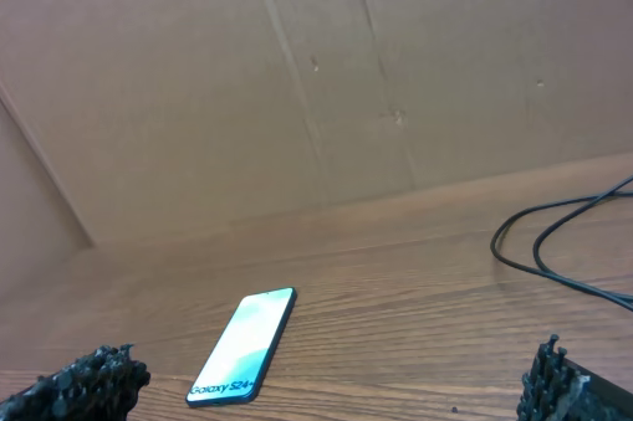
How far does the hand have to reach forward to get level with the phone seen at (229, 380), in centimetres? The phone seen at (229, 380): 21.1 centimeters.
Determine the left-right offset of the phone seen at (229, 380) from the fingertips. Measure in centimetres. Maybe 10.1 centimeters to the left.
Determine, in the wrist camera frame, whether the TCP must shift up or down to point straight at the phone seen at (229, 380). Down, in the image.
